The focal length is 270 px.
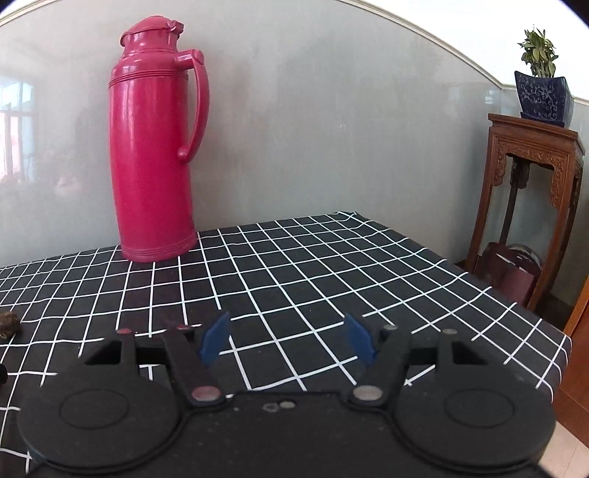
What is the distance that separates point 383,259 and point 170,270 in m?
0.311

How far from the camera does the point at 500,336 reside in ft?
0.724

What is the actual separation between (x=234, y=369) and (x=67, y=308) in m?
0.235

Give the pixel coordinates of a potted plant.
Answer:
(541, 92)

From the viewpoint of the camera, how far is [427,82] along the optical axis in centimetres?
60.4

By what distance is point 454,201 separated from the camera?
0.821m

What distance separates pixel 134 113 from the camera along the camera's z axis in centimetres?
30.2

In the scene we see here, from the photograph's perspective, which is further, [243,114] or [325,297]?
[243,114]

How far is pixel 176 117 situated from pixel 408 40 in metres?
0.653

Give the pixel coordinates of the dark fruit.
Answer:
(8,324)

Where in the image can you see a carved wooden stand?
[559,216]

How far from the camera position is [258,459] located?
0.038 meters

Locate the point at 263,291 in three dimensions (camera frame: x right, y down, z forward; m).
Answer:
(-0.030, 0.048, 0.321)

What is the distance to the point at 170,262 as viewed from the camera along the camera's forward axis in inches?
14.91

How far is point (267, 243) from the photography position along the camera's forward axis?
1.478 feet

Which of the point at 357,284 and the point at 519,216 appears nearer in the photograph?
the point at 357,284

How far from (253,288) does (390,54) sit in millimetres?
657

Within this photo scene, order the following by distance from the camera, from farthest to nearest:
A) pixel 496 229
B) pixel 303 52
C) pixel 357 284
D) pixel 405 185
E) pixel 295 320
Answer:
pixel 496 229 > pixel 405 185 > pixel 303 52 > pixel 357 284 > pixel 295 320

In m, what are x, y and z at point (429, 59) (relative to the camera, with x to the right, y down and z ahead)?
(0.414, -0.561, 0.578)

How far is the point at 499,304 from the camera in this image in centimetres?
26.9
